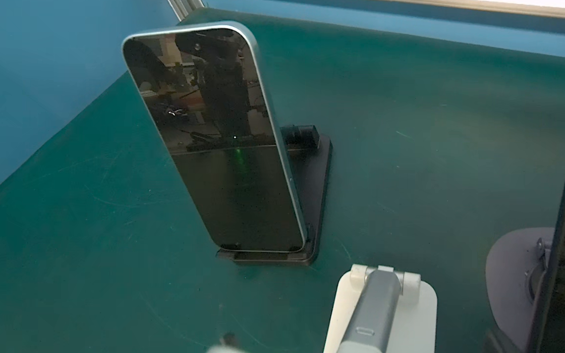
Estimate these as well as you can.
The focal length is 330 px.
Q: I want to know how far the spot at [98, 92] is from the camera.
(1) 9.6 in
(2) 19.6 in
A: (2) 19.6 in
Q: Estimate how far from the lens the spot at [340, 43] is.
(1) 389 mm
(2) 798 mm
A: (1) 389 mm
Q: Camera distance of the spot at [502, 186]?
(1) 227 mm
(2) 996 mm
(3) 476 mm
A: (1) 227 mm
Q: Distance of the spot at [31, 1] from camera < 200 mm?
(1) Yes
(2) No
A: (2) No
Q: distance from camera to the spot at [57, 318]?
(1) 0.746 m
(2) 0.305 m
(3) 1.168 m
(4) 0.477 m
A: (2) 0.305 m
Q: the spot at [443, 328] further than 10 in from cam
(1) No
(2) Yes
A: (1) No
